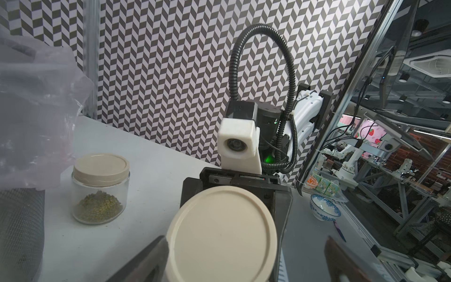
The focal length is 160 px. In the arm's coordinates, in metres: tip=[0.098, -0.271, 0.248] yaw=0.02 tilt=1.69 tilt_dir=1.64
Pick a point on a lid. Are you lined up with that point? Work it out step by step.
Lid: at (221, 236)
Spot straight below the gripper: (224, 267)
Gap right in the picture ≈ -0.005 m
Gap up in the picture ≈ 0.018 m
Picture right, in the arm's axes = (cos(yaw), sin(yaw)) = (cos(0.02), sin(0.02)) = (1.000, 0.020)
Picture up, in the arm's axes = (-sin(yaw), cos(yaw)) = (-0.020, 1.000)
Move = gap right × picture right + gap up × picture up = -0.005 × (1.000, 0.020) + 0.018 × (-0.020, 1.000) = (-0.005, 0.018) m
Target = tip + move = (0.098, -0.271) + (-0.005, 0.018) = (0.093, -0.253) m
Distance to move = √((-0.005)² + 0.018²) = 0.019 m
Lined up (within 0.02 m)? 0.019 < 0.02, so yes
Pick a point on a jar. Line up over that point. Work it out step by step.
Jar: at (101, 174)
Spot straight below the gripper: (224, 267)
Gap right in the picture ≈ -0.207 m
Gap up in the picture ≈ 0.169 m
Picture right, in the arm's axes = (cos(yaw), sin(yaw)) = (cos(0.02), sin(0.02)) = (1.000, 0.020)
Picture up, in the arm's axes = (-sin(yaw), cos(yaw)) = (-0.020, 1.000)
Move = gap right × picture right + gap up × picture up = -0.207 × (1.000, 0.020) + 0.169 × (-0.020, 1.000) = (-0.210, 0.165) m
Target = tip + move = (0.098, -0.271) + (-0.210, 0.165) = (-0.112, -0.106) m
Distance to move = √((-0.210)² + 0.165²) = 0.267 m
Lined up before moving (within 0.02 m)? 0.267 ≥ 0.02, so no
